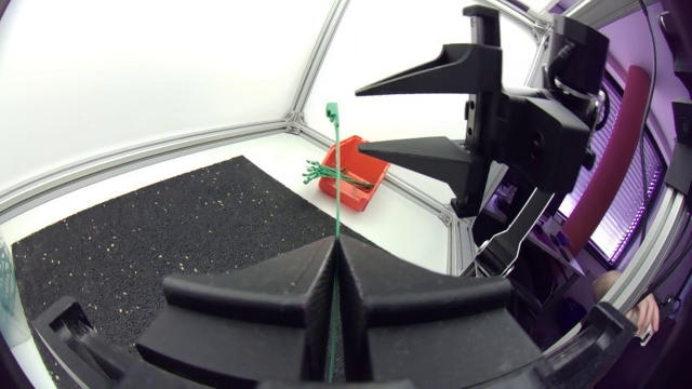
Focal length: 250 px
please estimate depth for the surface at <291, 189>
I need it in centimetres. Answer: It's about 56.2 centimetres away.
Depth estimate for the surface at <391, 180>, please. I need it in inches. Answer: Close to 33.1 inches.
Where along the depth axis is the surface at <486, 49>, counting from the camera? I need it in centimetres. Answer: Somewhere near 11.7 centimetres.
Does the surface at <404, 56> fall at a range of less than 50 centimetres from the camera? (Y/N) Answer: N
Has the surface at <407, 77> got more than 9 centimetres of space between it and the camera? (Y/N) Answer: Y
